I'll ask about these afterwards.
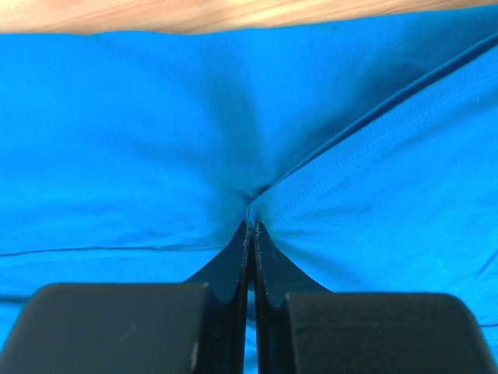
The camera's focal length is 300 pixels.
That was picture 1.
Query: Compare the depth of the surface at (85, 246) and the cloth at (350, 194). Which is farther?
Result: The more distant is the surface at (85, 246).
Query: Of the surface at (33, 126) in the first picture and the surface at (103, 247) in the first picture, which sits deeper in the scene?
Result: The surface at (103, 247) in the first picture is deeper.
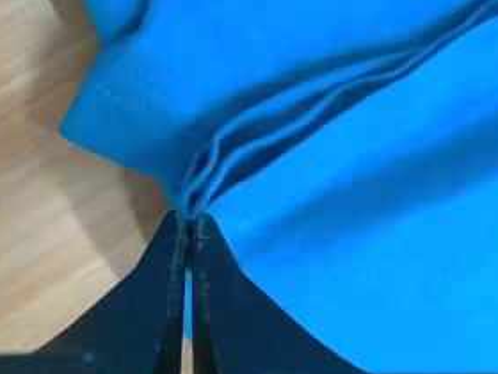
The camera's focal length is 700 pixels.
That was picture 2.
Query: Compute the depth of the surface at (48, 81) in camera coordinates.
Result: I'd say 15.4 centimetres.
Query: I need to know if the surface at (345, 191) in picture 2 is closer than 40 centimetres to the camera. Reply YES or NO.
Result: YES
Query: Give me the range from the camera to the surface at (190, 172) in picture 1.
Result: 14.3 centimetres or so.
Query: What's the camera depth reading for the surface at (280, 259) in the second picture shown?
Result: About 18.7 centimetres.
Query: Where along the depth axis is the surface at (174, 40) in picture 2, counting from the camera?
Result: The depth is 15.5 centimetres.
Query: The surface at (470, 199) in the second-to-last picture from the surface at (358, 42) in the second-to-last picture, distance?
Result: About 9.1 centimetres.
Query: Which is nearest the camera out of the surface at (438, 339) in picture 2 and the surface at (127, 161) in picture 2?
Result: the surface at (127, 161) in picture 2
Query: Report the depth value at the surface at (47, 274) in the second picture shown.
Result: 17.4 centimetres, roughly.
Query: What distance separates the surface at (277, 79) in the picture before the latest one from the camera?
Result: It's about 12.7 centimetres away.
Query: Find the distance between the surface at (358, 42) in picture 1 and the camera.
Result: Close to 12.2 centimetres.
